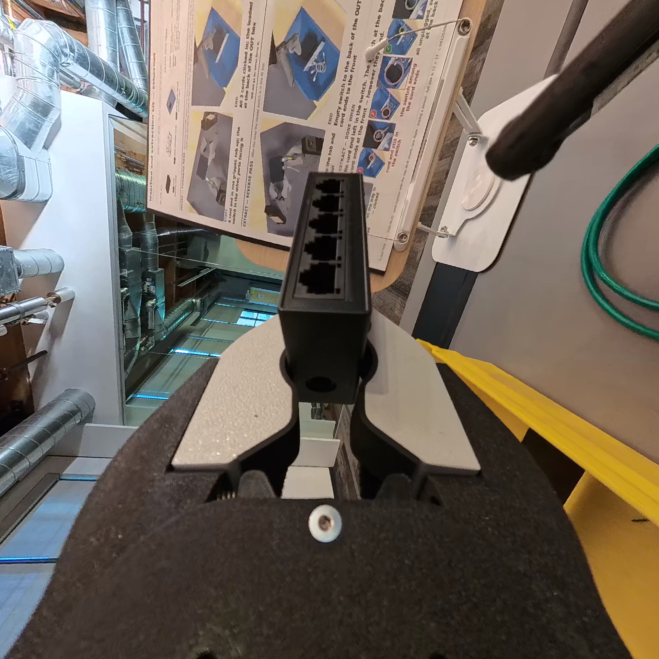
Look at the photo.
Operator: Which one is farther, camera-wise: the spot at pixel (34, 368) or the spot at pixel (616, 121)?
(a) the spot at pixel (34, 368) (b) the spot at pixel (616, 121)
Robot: (a) the spot at pixel (34, 368)
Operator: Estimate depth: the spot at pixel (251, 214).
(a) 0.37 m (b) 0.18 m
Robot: (a) 0.37 m
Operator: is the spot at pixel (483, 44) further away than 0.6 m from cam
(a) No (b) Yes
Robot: (b) Yes
